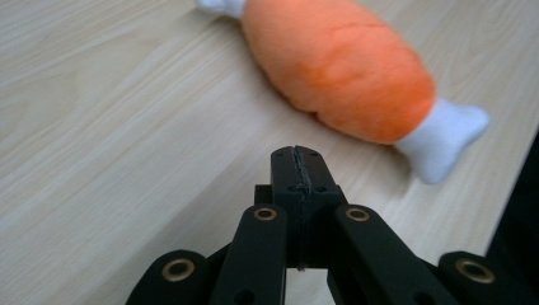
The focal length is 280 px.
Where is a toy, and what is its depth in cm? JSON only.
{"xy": [340, 64], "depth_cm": 14.4}
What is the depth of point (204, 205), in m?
0.149
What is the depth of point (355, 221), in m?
0.070
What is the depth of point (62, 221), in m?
0.136
